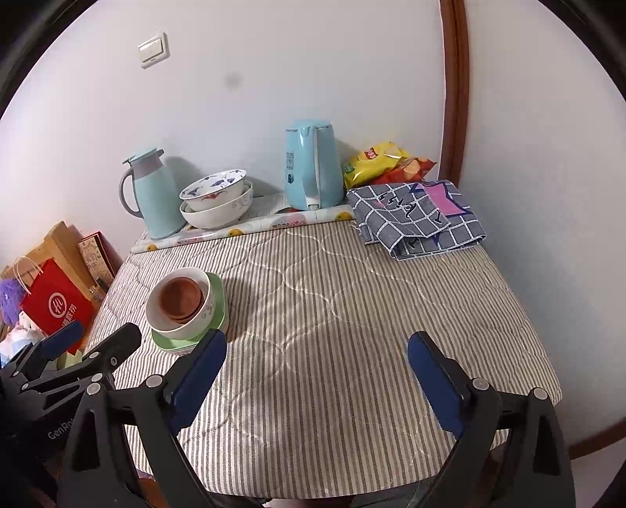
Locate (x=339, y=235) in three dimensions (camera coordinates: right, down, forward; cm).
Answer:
(4.4, -6.3, 49.7)

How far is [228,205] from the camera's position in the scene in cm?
48.8

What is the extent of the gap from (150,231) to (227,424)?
1.811ft

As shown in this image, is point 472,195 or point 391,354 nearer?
point 391,354

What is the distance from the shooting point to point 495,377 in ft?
0.815

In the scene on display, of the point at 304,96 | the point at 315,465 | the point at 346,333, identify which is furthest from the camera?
the point at 304,96

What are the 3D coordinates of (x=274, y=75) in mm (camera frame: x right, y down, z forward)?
(-109, -475, 453)

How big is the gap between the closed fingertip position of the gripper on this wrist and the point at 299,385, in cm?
19.6

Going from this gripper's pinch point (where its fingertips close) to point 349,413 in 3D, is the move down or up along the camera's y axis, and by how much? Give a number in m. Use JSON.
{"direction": "down", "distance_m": 0.143}

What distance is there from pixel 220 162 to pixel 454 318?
667mm

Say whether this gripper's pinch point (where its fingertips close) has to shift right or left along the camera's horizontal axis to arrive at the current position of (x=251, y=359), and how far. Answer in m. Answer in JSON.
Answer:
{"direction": "left", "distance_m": 0.096}

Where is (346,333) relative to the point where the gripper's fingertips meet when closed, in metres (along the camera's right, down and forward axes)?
(0.040, 0.060, 0.208)

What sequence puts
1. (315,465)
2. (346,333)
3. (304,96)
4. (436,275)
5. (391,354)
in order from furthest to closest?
(304,96), (436,275), (346,333), (391,354), (315,465)

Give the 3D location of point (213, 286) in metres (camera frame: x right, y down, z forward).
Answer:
(-0.172, 0.033, 0.367)

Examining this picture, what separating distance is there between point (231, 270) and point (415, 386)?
37.8 centimetres

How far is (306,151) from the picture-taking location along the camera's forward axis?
42.3cm

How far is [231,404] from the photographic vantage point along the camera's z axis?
267 millimetres

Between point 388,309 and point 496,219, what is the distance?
1.415 feet

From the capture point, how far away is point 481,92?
1.273ft

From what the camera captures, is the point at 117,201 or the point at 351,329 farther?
the point at 117,201

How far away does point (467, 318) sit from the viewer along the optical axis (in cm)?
32.8

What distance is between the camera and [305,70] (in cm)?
45.2

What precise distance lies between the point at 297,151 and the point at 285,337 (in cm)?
37.3

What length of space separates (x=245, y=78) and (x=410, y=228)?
537mm

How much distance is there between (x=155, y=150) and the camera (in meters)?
0.452

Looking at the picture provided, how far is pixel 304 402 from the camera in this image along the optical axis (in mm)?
267
